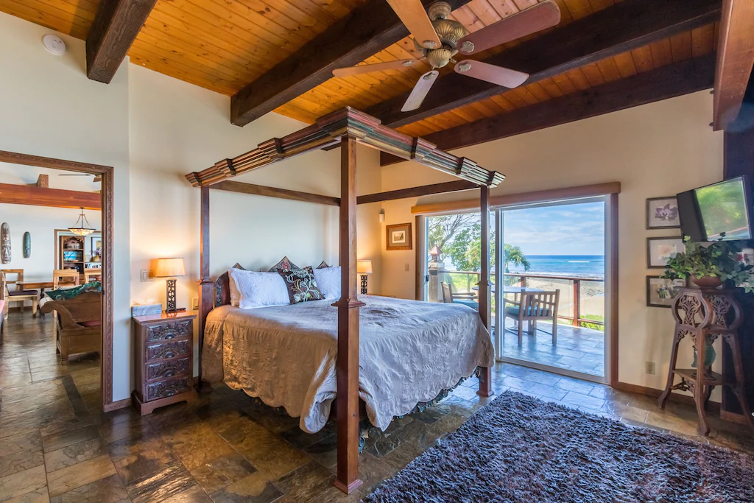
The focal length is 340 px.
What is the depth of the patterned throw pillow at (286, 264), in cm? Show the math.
Edge pixels: (270, 271), (300, 268)
True span ≈ 37.5 cm
Apparent span = sqrt((300 - 270)^2 + (271 - 268)^2) = 30 px
Depth = focal length * true span / apparent span = 340 * 37.5 / 30 = 425.0 cm
